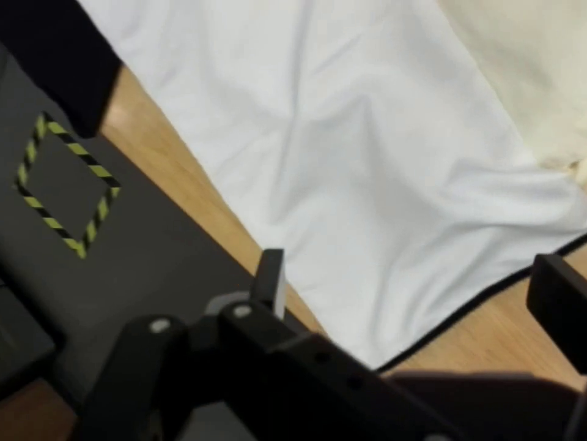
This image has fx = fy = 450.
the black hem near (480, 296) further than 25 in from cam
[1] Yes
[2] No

2

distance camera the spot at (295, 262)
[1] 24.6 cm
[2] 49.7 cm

2

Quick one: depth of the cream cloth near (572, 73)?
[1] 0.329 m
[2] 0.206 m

1

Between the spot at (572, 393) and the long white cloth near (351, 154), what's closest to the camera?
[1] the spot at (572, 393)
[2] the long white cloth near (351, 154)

1

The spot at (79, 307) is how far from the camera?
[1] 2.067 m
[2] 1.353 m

1

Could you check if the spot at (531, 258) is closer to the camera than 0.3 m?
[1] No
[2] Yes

1

